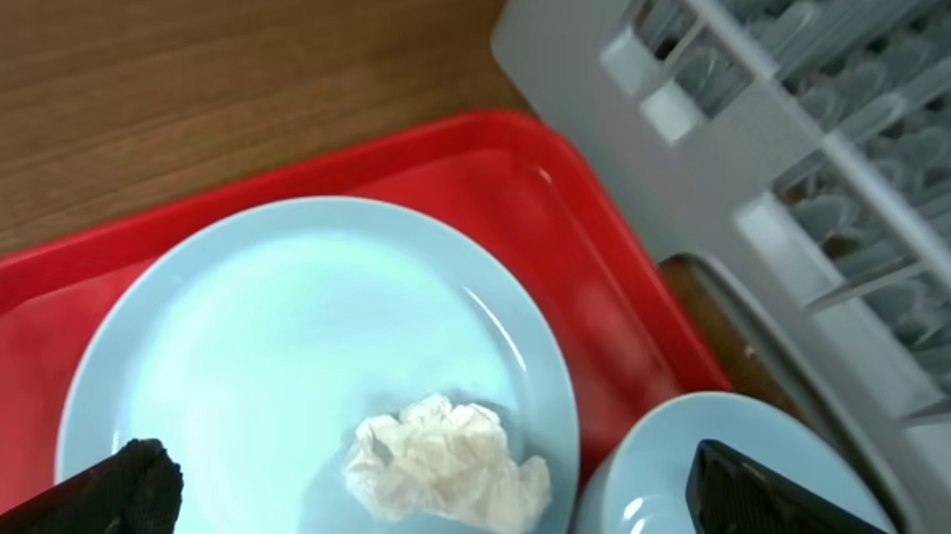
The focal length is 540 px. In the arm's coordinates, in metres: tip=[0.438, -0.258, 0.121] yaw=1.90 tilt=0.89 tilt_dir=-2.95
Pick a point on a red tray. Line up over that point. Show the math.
Red tray: at (483, 170)
Going straight down, the gripper lands at: (378, 495)
Gap right in the image ≈ 0.046 m
Gap up in the image ≈ 0.153 m
Image right, in the arm's axes = (cos(yaw), sin(yaw)) = (cos(1.90), sin(1.90)) = (-0.323, 0.946)
Image up, in the arm's axes = (-sin(yaw), cos(yaw)) = (-0.946, -0.323)
Move = gap right × image right + gap up × image up = 0.046 × (-0.323, 0.946) + 0.153 × (-0.946, -0.323) = (-0.160, -0.006) m
Goal = tip + move = (0.438, -0.258) + (-0.160, -0.006) = (0.278, -0.264) m
Length of the move = √((-0.160)² + (-0.006)²) = 0.160 m
Lined up to begin with (within 0.02 m)? 0.160 ≥ 0.02, so no
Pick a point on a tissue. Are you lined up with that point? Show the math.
Tissue: at (431, 465)
Going straight down, the gripper lands at: (378, 495)
Gap right in the image ≈ 0.019 m
Gap up in the image ≈ 0.010 m
Image right, in the arm's axes = (cos(yaw), sin(yaw)) = (cos(1.90), sin(1.90)) = (-0.323, 0.946)
Image up, in the arm's axes = (-sin(yaw), cos(yaw)) = (-0.946, -0.323)
Move = gap right × image right + gap up × image up = 0.019 × (-0.323, 0.946) + 0.010 × (-0.946, -0.323) = (-0.016, 0.015) m
Goal = tip + move = (0.438, -0.258) + (-0.016, 0.015) = (0.422, -0.243) m
Length of the move = √((-0.016)² + 0.015²) = 0.022 m
Lined up (within 0.02 m)? 0.022 ≥ 0.02, so no
